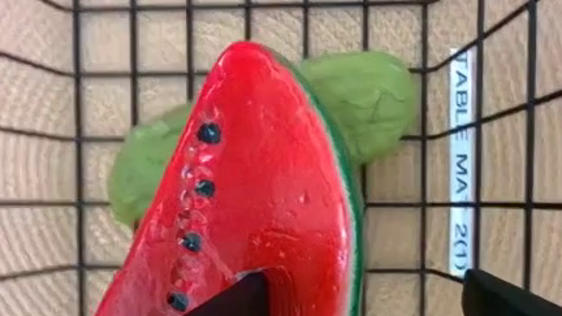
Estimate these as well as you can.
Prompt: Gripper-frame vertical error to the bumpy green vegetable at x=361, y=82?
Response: Shift 50mm up.

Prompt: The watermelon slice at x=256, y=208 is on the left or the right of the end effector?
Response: I'm going with left.

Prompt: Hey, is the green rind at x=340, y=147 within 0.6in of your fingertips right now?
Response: No

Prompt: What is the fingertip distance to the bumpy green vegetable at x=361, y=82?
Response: Looks like 76mm.

